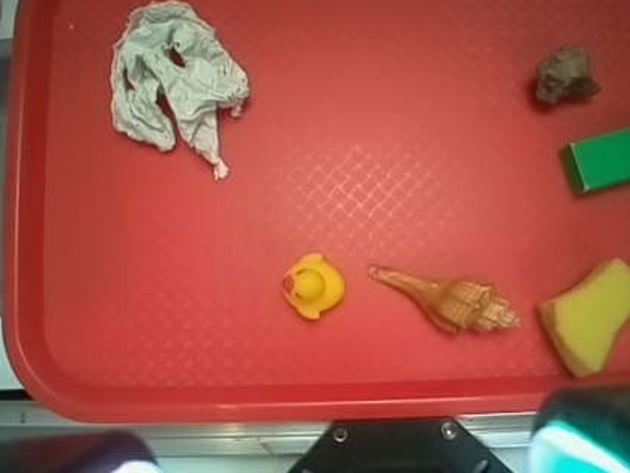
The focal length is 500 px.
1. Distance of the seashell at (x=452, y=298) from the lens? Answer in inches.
Approx. 10.7 in
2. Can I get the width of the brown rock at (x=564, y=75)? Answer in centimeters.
Approx. 3.2 cm
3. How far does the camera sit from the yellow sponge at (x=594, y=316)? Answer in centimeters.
Approx. 27.4 cm
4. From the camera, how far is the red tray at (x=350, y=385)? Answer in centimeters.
Approx. 28.4 cm
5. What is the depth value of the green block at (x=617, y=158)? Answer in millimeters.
Approx. 284 mm
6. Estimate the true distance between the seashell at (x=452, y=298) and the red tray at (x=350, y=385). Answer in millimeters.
Approx. 76 mm
